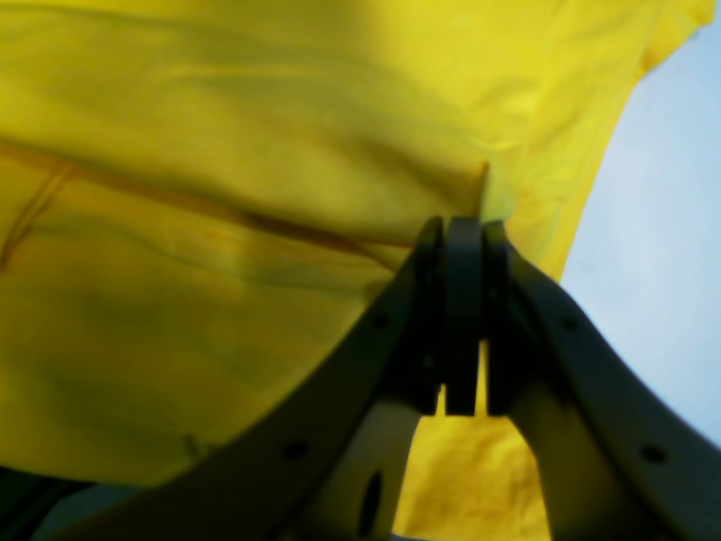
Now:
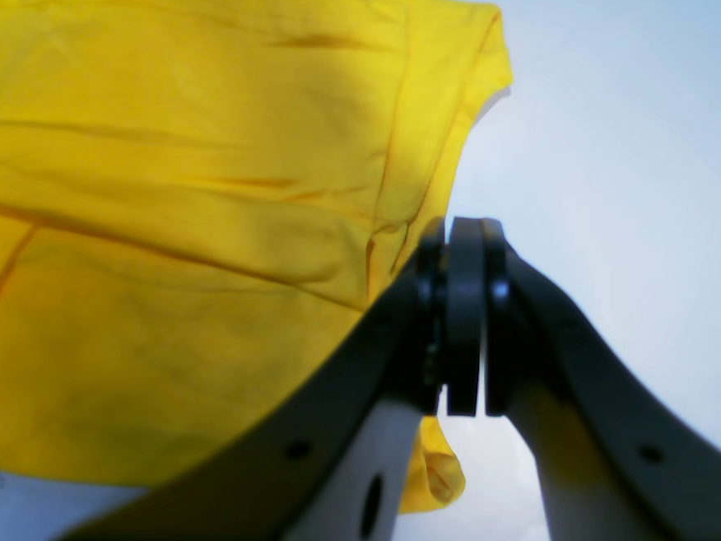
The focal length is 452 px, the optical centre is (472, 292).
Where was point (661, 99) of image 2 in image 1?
out of view
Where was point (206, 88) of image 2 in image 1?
out of view
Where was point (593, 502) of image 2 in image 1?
on the gripper
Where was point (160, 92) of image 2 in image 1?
out of view
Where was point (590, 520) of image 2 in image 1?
on the gripper
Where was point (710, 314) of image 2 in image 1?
out of view
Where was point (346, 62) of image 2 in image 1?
out of view
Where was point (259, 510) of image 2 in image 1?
on the gripper
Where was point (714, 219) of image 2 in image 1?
out of view
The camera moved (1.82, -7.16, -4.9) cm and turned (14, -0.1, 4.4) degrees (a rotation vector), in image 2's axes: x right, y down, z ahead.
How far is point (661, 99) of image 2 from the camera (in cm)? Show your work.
Same point in image 1: out of view, so can't triangulate
Depth: about 23.2 cm
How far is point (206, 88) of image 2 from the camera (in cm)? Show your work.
Same point in image 1: out of view, so can't triangulate
Depth: about 20.3 cm
